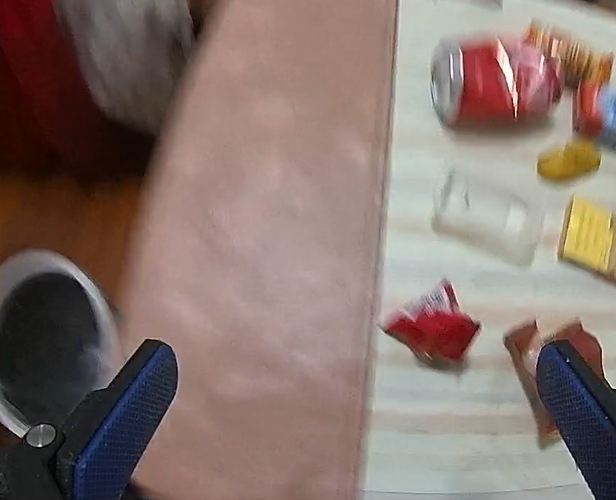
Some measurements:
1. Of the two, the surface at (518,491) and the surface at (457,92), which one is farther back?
The surface at (457,92).
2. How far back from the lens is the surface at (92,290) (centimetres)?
Approx. 48.5 centimeters.
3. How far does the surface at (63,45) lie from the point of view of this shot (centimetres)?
Approx. 53.2 centimeters.
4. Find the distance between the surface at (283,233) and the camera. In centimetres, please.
Approx. 32.5 centimeters.
